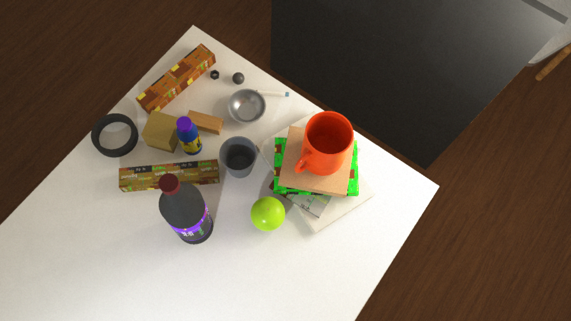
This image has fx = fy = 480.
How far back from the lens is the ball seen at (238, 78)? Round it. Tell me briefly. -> Depth: 111 cm.
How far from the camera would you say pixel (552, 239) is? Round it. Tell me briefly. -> 173 cm.
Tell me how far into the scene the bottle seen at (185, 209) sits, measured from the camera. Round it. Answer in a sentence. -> It's roughly 80 cm from the lens.
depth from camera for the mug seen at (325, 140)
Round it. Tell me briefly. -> Roughly 101 cm from the viewpoint.
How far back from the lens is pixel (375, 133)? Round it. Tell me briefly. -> Maybe 181 cm.
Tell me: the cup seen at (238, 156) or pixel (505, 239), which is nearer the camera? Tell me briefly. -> Closer: the cup seen at (238, 156)
